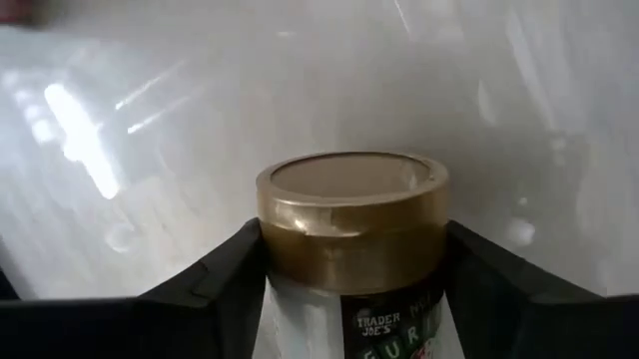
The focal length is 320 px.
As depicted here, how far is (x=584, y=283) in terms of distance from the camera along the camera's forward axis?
12.3cm

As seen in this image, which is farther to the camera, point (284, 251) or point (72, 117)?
point (72, 117)

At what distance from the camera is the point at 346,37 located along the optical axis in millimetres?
126

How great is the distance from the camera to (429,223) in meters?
0.083

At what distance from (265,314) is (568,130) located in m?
0.160

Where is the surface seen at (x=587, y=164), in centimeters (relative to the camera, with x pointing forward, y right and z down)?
(11.3, 9.4, -0.6)

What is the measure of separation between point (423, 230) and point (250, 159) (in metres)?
0.096

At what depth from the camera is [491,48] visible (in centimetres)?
11.2

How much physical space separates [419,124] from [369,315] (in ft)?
0.251

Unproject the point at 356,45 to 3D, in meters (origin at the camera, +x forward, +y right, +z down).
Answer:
(0.125, 0.014, -0.053)

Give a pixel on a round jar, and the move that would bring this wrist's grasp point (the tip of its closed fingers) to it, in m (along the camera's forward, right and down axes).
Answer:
(349, 234), offset (-0.033, -0.003, -0.007)

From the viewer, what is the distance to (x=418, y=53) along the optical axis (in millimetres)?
120

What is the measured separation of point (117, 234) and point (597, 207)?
23.7 cm

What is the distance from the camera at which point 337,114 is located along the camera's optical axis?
0.135m

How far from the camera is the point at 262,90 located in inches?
5.59

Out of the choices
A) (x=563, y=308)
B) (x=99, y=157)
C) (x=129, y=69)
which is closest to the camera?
(x=563, y=308)

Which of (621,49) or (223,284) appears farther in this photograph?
(621,49)

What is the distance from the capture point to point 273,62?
0.450ft
